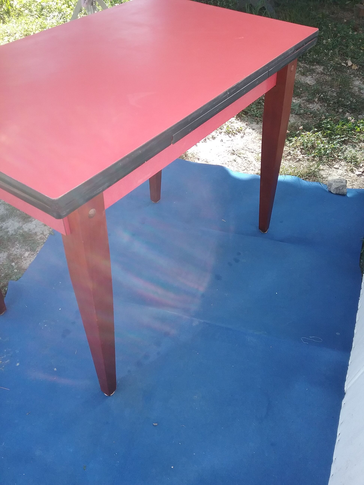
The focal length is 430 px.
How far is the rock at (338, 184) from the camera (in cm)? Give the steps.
Endpoints: (327, 186), (346, 186)
Physical span ≈ 8.6 cm
Span in pixels = 346 - 327 = 19 px
Distance from the camera = focal length × physical span / span in pixels = 430 × 8.6 / 19 = 194.6 cm
